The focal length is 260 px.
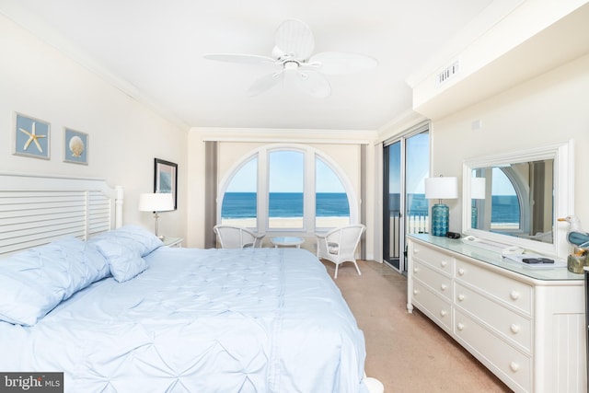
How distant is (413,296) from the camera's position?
2.79 metres

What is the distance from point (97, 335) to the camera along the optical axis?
115 cm

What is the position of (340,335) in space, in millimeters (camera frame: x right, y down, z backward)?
(216, 645, -1192)

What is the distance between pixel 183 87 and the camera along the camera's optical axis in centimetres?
299

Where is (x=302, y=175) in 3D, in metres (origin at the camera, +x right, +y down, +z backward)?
(0.15, -0.41, -5.03)

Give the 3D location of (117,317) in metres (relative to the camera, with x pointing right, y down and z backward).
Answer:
(-0.88, 0.60, -1.28)

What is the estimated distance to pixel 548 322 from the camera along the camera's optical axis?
142cm

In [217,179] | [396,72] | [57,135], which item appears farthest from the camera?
[217,179]

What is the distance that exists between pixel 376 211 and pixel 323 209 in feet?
4.31

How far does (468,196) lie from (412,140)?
1.70m

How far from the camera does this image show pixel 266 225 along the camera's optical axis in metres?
4.95

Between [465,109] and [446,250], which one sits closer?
[446,250]

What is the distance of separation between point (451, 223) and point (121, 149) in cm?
375

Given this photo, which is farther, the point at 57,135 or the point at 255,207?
the point at 255,207

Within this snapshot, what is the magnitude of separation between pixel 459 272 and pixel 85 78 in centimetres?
366

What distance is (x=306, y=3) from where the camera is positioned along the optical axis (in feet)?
5.44

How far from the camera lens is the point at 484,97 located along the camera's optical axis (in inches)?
91.7

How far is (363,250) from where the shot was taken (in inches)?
196

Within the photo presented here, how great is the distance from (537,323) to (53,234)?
3279 millimetres

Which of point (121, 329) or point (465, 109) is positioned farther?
point (465, 109)

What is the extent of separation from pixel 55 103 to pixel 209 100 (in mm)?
1640

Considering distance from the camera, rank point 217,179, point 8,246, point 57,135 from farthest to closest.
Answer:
point 217,179 → point 57,135 → point 8,246

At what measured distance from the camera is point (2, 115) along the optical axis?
1.65m
